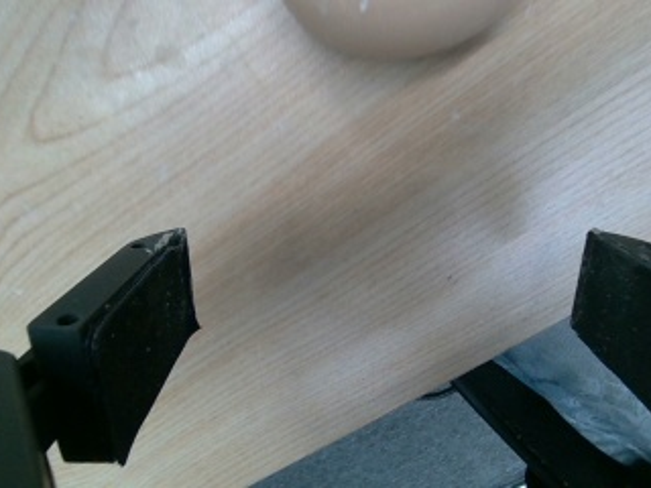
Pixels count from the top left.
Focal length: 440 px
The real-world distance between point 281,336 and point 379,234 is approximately 4.3 centimeters.
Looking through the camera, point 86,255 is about 13.1 centimeters away.
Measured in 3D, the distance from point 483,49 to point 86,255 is 12.1 centimeters.
